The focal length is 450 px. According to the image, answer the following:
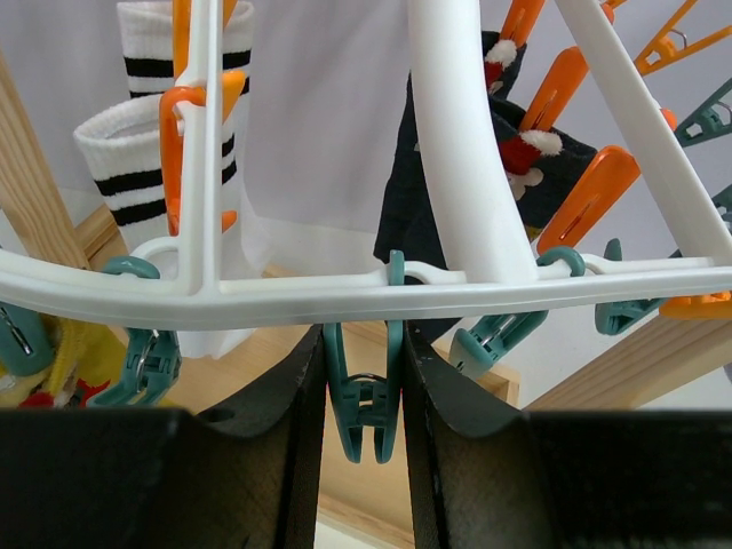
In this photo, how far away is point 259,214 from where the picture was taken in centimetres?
65.4

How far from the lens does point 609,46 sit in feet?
0.595

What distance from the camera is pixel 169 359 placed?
119mm

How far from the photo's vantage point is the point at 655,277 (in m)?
0.135

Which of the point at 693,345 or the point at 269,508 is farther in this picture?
the point at 693,345

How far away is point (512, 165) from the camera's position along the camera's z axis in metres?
0.248

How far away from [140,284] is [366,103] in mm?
462

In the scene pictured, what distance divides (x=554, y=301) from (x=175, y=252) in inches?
4.03

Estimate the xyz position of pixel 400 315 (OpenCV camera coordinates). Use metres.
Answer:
(0.008, 0.009, 0.112)

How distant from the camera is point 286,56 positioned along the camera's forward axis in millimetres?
468

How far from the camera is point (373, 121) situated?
1.748ft

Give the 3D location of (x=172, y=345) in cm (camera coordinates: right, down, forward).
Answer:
(-5.2, 1.8, 11.7)

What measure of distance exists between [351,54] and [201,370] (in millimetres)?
387

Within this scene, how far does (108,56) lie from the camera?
468mm

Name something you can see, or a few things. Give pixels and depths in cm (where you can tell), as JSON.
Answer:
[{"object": "hanger", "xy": [344, 300]}, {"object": "teal peg", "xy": [364, 413], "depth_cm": 13.3}]

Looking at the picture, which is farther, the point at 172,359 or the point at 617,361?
the point at 617,361

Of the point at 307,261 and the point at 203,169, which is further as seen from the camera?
the point at 307,261

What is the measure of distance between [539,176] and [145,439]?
0.248m
